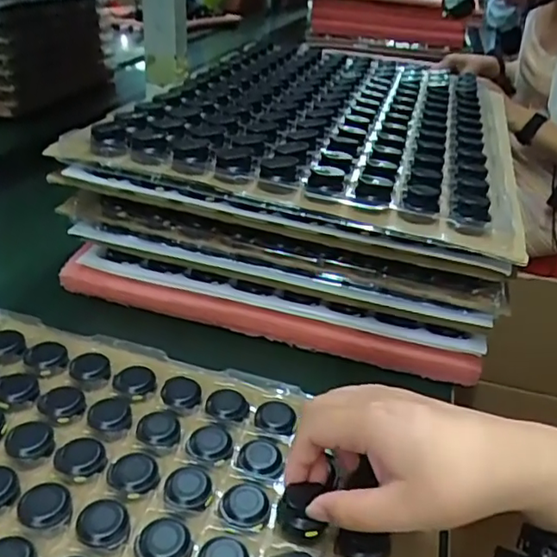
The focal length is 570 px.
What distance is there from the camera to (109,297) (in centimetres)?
51.5

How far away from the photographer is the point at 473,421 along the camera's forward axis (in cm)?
30.8

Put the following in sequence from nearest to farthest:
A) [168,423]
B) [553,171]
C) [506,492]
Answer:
[506,492] < [168,423] < [553,171]

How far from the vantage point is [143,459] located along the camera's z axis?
36.4 cm

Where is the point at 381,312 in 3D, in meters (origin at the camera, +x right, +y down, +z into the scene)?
(0.085, 0.028, 0.469)

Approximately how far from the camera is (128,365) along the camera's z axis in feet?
1.447

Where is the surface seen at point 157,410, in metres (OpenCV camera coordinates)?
(-0.086, 0.094, 0.404)

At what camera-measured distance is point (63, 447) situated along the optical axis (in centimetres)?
36.9

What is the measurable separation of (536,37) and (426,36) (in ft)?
2.790

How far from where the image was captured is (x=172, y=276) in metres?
0.496

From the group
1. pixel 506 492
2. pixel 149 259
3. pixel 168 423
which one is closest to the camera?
pixel 506 492

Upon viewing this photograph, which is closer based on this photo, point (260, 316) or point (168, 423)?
point (168, 423)

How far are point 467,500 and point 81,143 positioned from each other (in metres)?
0.376

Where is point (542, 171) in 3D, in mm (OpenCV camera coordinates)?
(564, -229, 1215)

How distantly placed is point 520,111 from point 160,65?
30.86 inches

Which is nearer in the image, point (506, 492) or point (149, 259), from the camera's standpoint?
point (506, 492)

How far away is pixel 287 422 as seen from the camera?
0.406 meters

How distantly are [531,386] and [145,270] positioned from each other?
69.9 cm

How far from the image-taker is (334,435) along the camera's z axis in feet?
1.027

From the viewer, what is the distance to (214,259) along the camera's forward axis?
1.547 feet

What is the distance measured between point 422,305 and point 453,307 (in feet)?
0.079

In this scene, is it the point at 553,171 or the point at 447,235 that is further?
the point at 553,171

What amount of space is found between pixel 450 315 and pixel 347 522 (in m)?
0.194
